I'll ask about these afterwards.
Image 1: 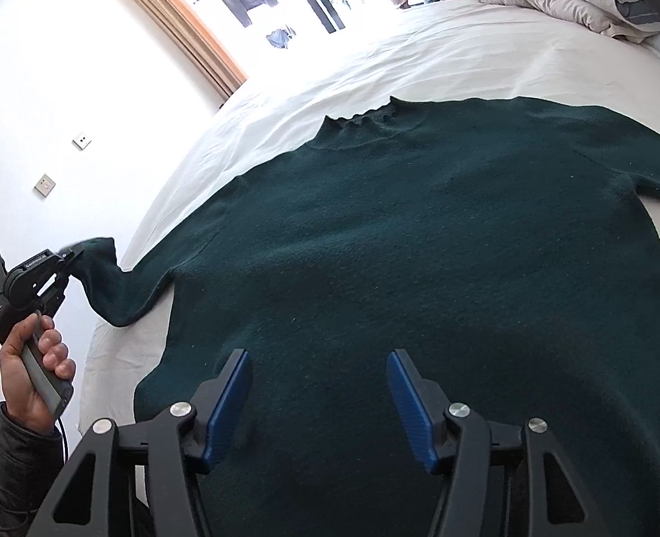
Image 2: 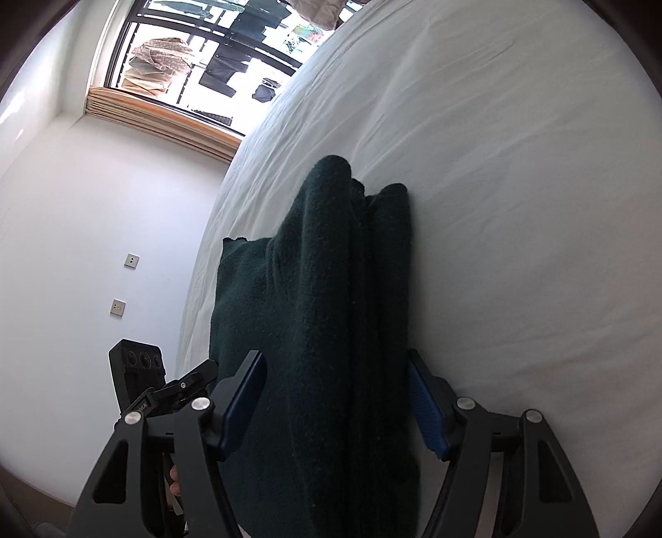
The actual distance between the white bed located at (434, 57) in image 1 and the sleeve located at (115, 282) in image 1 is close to 641 millimeters.
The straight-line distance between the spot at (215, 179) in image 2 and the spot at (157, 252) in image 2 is 851 millimeters.
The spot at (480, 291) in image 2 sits 95 millimeters from the camera.
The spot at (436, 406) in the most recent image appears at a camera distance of 73 millimeters.
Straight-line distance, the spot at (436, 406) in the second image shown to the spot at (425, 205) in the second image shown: 103 millimeters.
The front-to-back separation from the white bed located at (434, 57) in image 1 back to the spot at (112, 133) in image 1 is 594 millimeters.
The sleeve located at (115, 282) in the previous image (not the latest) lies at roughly 317 millimeters from the camera.
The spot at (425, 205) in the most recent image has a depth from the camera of 129 millimeters.
